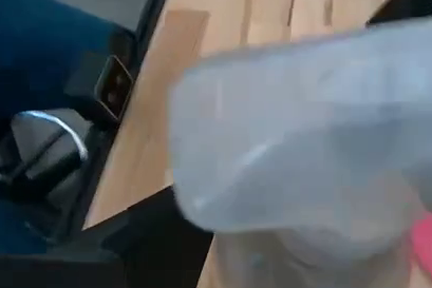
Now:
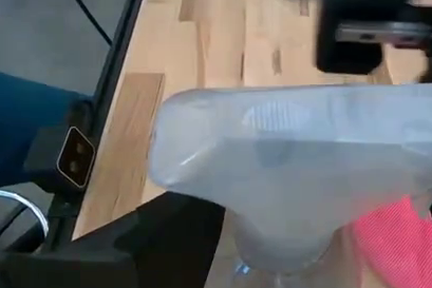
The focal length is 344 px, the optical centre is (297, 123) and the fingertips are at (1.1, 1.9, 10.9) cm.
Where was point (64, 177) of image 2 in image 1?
[102, 107]
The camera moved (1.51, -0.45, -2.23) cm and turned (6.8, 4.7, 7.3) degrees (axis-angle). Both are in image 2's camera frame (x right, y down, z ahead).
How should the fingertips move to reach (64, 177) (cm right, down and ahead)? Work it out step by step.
In image 1: (102, 107)
Lens distortion: small
Without the rotation = (102, 107) rotated by (-6.8, -4.7, -7.3) degrees = (64, 176)
Disparity in y = 176 - 177 = -1 px, too small to triangulate
Estimated depth: about 28.2 cm
Right of the camera: about -19.3 cm
Down from the camera: about 4.5 cm
From the fingertips = (right, down, depth) - fingertips = (-19.3, 4.5, 28.2) - (1.1, 1.9, 10.9) = (-20.4, 2.6, 17.3) cm
Between the fingers? no
